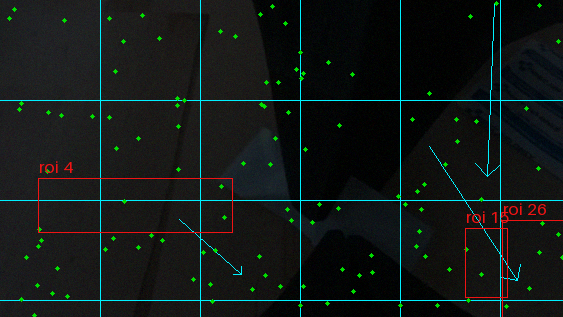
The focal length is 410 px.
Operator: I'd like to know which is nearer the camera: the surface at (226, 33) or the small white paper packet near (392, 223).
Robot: The small white paper packet near (392, 223) is the nearer one.
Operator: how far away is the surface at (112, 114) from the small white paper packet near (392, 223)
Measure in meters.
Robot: It comes to 0.089 meters.
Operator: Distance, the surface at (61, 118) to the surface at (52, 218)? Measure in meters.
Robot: Looks like 0.033 meters.
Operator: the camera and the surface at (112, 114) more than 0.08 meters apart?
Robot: Yes
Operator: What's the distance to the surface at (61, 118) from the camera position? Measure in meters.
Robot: Looks like 0.128 meters.
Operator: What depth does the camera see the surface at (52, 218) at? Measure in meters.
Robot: Maybe 0.110 meters.
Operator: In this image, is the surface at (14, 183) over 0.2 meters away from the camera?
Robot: No
